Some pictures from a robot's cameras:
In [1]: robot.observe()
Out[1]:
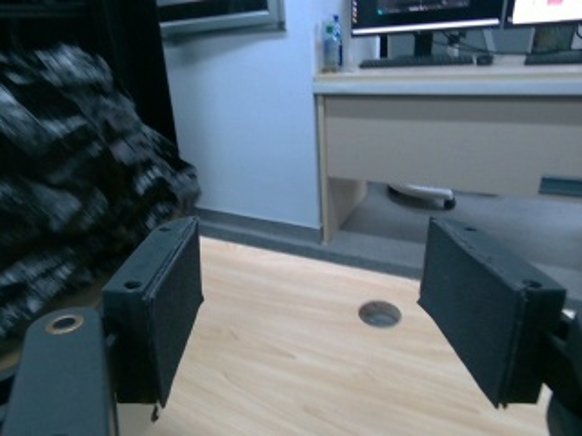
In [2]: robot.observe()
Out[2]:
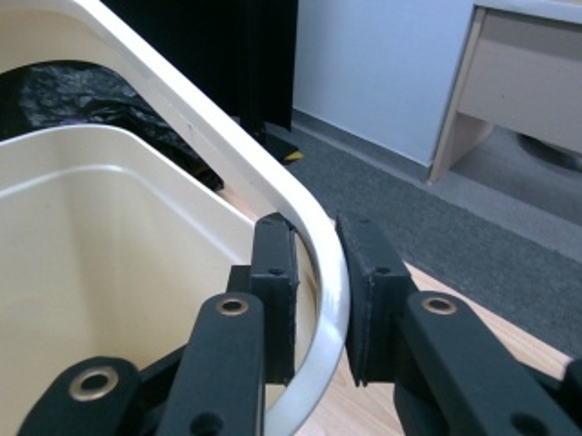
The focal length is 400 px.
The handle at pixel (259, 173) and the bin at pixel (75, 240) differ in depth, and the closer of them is the handle.
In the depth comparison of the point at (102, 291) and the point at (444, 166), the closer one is the point at (102, 291).
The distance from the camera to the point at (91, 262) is 22 centimetres.
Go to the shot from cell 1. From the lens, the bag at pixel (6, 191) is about 14 centimetres away.
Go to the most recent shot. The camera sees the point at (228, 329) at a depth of 6 centimetres.
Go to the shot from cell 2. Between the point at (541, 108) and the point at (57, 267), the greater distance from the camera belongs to the point at (541, 108).
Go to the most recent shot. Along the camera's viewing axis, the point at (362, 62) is 158 centimetres out.
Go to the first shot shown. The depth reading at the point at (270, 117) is 165 centimetres.
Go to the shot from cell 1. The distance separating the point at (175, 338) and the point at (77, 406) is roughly 3 centimetres.
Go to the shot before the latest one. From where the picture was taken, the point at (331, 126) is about 157 centimetres away.
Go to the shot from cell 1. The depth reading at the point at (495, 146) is 133 centimetres.
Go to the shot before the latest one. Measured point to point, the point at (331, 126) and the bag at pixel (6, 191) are 150 centimetres apart.
